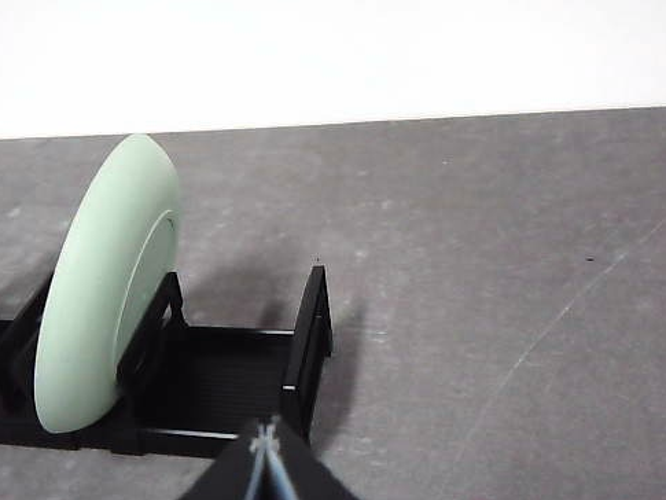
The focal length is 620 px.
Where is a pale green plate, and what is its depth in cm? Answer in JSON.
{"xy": [120, 249], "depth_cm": 32.5}
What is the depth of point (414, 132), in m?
0.722
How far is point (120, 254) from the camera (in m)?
0.326
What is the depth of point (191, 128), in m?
0.820
